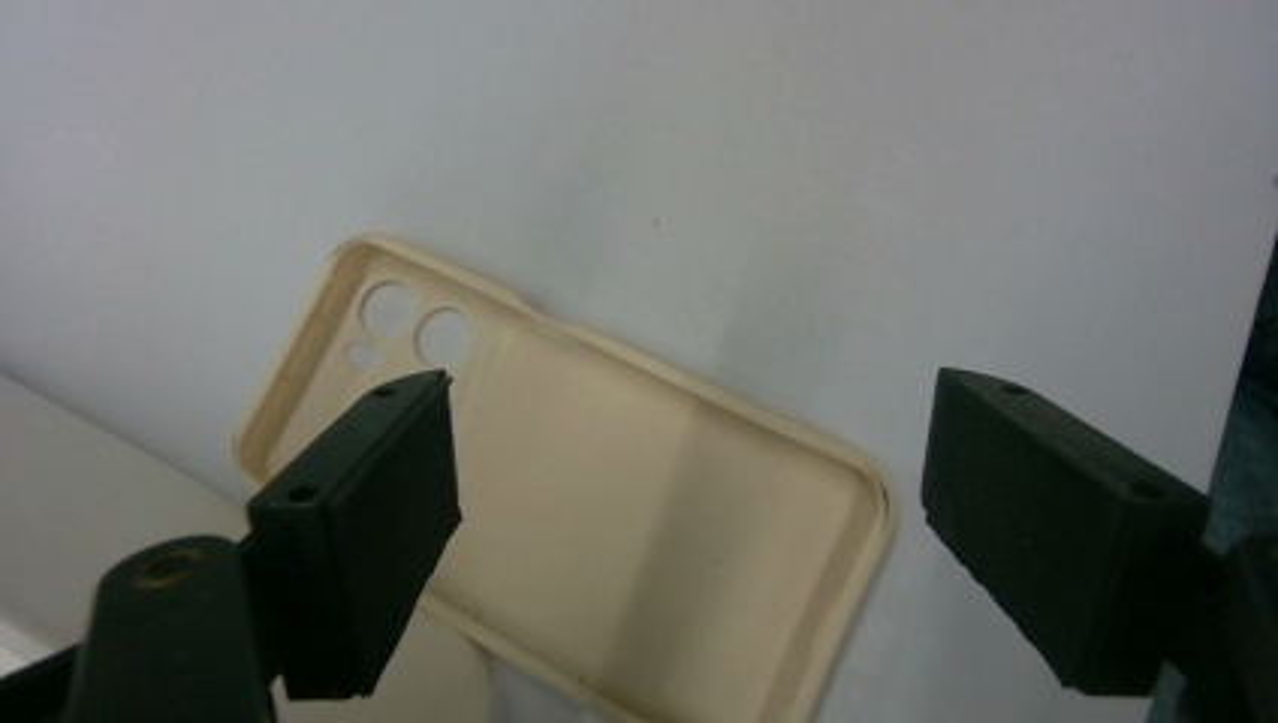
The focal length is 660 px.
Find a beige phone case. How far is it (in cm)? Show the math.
Position in the image: (664, 552)
Edge pixels: (491, 647), (627, 351)
Apparent size = √((627 − 491)² + (647 − 351)²) = 326 px
Physical size ≈ 8.5 cm
Depth = focal length × physical size ÷ apparent size = 660 × 8.5 ÷ 326 = 17.2 cm
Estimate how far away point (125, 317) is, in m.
0.21
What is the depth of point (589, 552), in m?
0.17
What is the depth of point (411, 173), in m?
0.20
